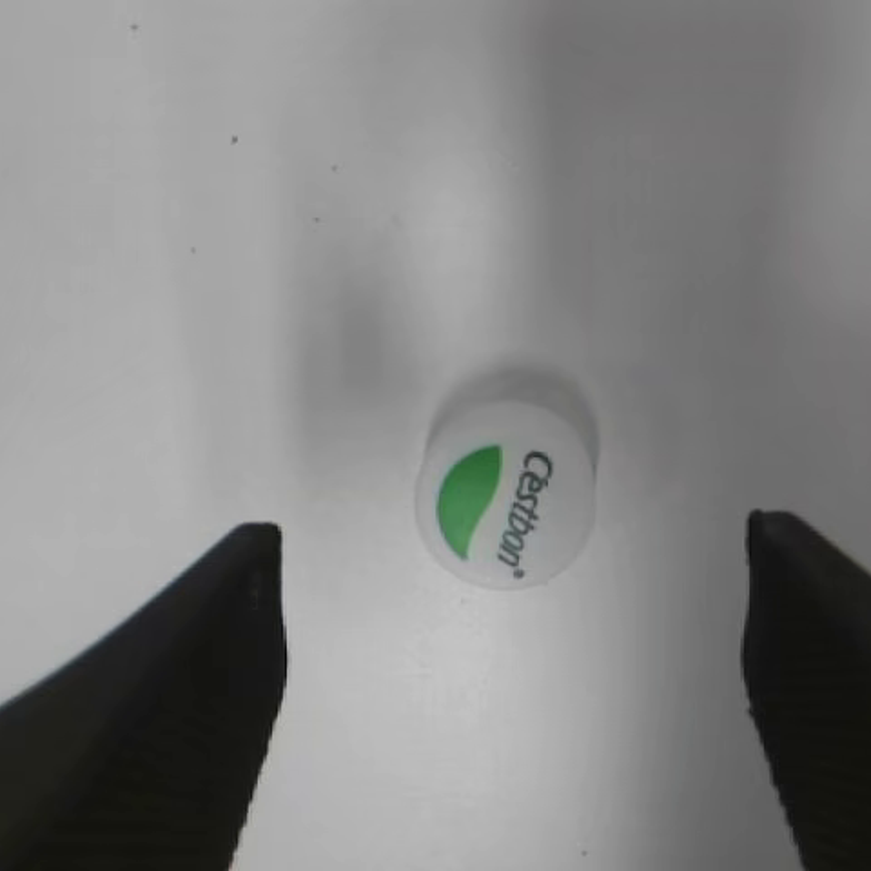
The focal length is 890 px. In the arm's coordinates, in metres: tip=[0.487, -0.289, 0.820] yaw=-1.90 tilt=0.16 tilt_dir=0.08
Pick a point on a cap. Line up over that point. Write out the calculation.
Cap: pixel (503, 494)
Spot straight below the gripper: (522, 505)
Offset right in the picture ≈ -0.003 m
Offset up in the picture ≈ 0.002 m
Picture right, in the arm's axes = (cos(yaw), sin(yaw)) = (cos(-1.90), sin(-1.90)) = (-0.323, -0.946)
Picture up, in the arm's axes = (-sin(yaw), cos(yaw)) = (0.946, -0.323)
Move = offset right * picture right + offset up * picture up = -0.003 * (-0.323, -0.946) + 0.002 * (0.946, -0.323) = (0.003, 0.002) m
New position = tip + move = (0.487, -0.289) + (0.003, 0.002) = (0.490, -0.287) m
Distance to move = sqrt(0.003^2 + 0.002^2) = 0.004 m
Lined up to begin with (within 0.02 m)? 0.004 < 0.02, so yes
